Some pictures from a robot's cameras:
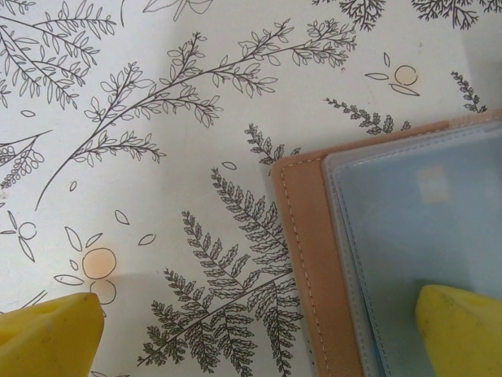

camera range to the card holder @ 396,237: 10.1 centimetres
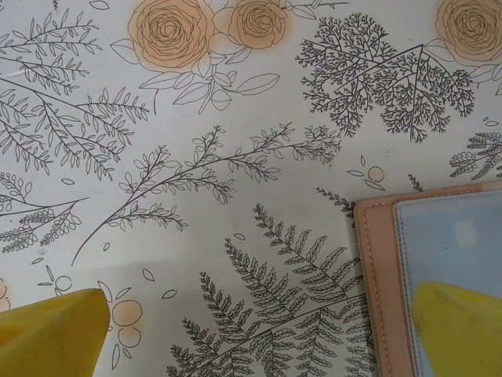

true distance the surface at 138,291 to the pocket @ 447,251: 13.4 centimetres
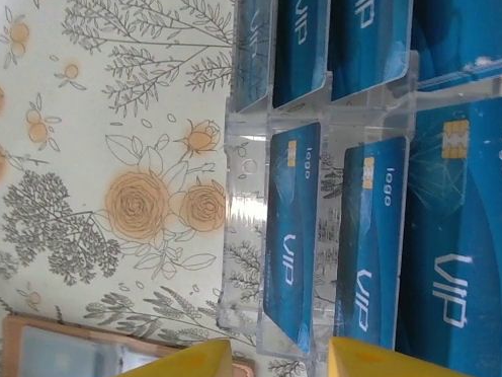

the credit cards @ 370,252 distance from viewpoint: 12.9 centimetres
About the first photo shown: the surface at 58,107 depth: 11.9 centimetres
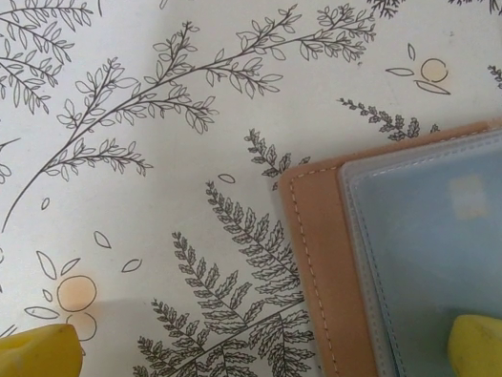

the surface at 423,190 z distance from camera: 9.7 centimetres
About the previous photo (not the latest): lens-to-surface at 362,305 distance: 13.3 centimetres
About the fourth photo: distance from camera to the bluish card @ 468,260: 9.4 centimetres
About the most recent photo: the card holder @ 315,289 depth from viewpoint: 10.4 centimetres
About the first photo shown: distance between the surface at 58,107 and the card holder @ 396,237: 12.9 centimetres
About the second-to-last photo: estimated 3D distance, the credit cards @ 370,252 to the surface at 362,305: 1.9 centimetres
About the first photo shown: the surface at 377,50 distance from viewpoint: 11.0 centimetres
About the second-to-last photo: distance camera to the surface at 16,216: 25.3 centimetres
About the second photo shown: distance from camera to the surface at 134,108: 13.9 centimetres
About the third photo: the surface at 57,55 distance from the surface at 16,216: 10.2 centimetres
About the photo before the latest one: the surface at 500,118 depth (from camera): 9.9 centimetres
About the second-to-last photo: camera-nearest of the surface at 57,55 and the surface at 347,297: The surface at 347,297
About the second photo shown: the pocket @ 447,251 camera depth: 13.0 centimetres
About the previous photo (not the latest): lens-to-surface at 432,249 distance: 11.7 centimetres
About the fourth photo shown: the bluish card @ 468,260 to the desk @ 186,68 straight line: 9.7 centimetres
